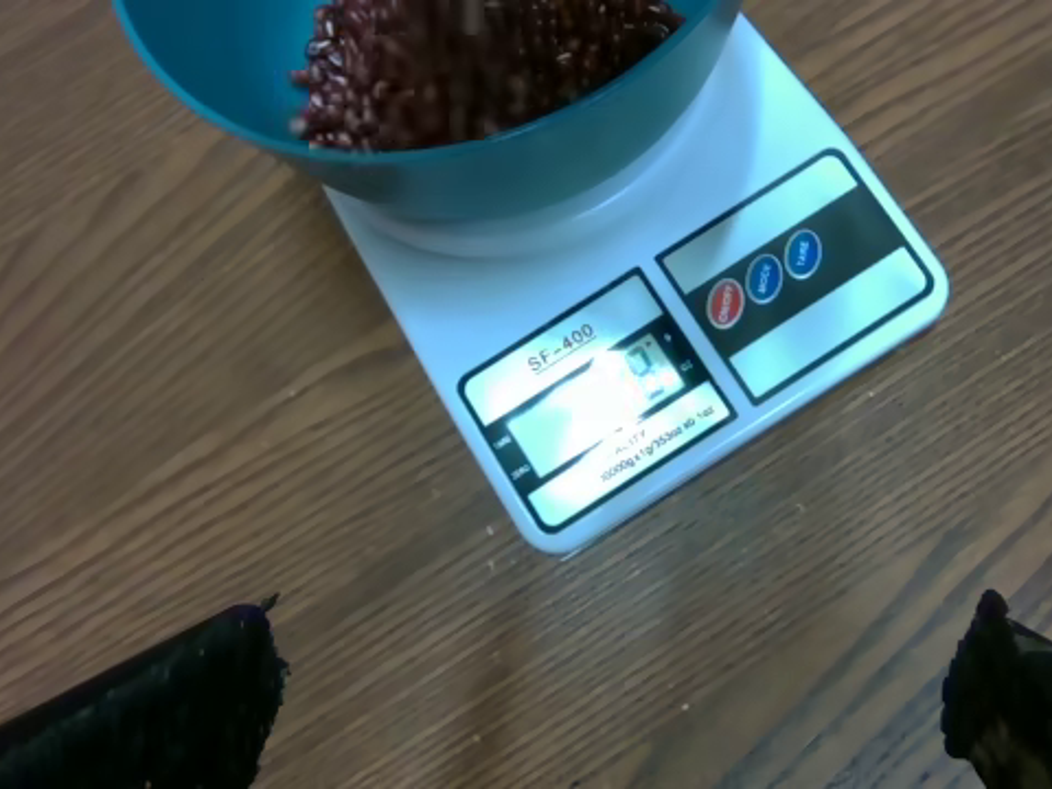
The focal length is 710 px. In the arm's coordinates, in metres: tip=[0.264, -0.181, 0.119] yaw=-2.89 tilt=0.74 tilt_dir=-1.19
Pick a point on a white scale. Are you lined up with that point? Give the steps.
White scale: at (798, 307)
Going straight down, the gripper lands at: (672, 622)
Offset right in the picture ~ 0.040 m
Offset up in the picture ~ 0.093 m
Picture right, in the arm's axes = (cos(yaw), sin(yaw)) = (cos(-2.89), sin(-2.89)) = (-0.969, -0.249)
Picture up, in the arm's axes = (-sin(yaw), cos(yaw)) = (0.249, -0.969)
Move = offset right * picture right + offset up * picture up = 0.040 * (-0.969, -0.249) + 0.093 * (0.249, -0.969) = (-0.016, -0.100) m
Goal = tip + move = (0.264, -0.181) + (-0.016, -0.100) = (0.248, -0.281) m
Length of the move = sqrt((-0.016)**2 + (-0.100)**2) = 0.101 m
Lined up (within 0.02 m)? 0.101 >= 0.02, so no
